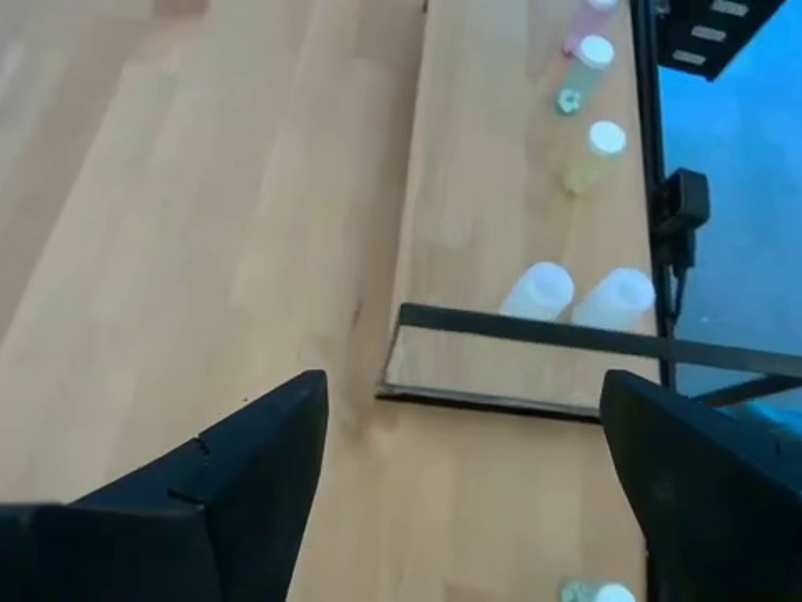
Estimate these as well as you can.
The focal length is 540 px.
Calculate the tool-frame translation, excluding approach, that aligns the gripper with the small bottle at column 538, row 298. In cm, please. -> right by 6.6 / down by 5.3
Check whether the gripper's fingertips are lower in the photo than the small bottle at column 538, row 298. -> yes
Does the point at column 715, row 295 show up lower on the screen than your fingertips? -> no
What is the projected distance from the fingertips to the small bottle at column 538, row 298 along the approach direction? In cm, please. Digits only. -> 21.5
